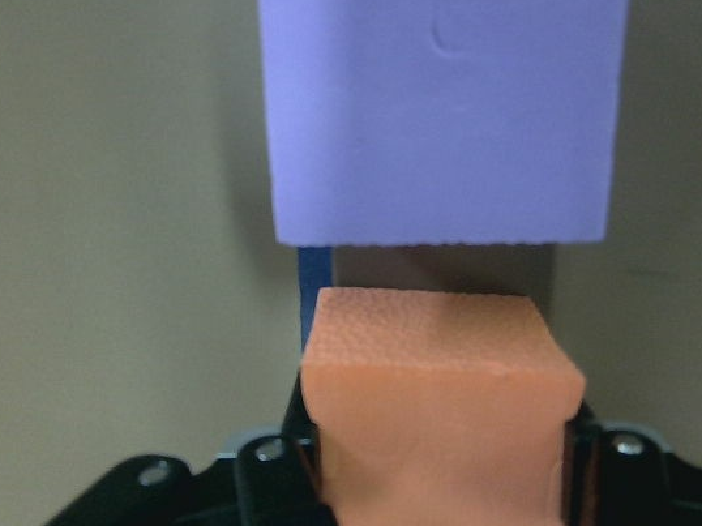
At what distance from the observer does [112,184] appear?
17.9 centimetres

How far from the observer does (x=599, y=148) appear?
0.099 m

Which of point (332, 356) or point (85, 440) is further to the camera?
point (85, 440)

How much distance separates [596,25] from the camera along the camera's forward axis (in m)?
0.093

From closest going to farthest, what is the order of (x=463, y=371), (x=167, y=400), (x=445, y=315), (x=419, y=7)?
(x=419, y=7), (x=463, y=371), (x=445, y=315), (x=167, y=400)

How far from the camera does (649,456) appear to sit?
0.341 ft

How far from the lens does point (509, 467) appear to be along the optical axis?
123 millimetres

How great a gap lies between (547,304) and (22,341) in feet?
0.533

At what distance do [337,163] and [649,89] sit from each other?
95mm

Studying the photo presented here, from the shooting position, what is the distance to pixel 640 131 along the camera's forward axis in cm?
15.5

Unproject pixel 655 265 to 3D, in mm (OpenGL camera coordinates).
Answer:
(85, -1, -166)

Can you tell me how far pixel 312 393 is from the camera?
124 millimetres

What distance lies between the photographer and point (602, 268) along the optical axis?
16.8 centimetres

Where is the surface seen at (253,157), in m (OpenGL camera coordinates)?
(-0.027, 0.029, -0.171)

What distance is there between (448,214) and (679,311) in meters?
0.102

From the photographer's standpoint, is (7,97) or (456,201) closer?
(456,201)

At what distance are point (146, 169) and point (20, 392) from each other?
90 mm

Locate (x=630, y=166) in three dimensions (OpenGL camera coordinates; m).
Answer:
(0.075, 0.026, -0.158)

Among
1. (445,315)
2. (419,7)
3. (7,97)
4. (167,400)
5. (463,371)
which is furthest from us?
(167,400)

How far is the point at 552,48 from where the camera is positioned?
0.095 meters

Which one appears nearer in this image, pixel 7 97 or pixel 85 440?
pixel 7 97

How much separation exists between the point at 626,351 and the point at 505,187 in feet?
0.322

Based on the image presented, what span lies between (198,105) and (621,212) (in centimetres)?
11.9
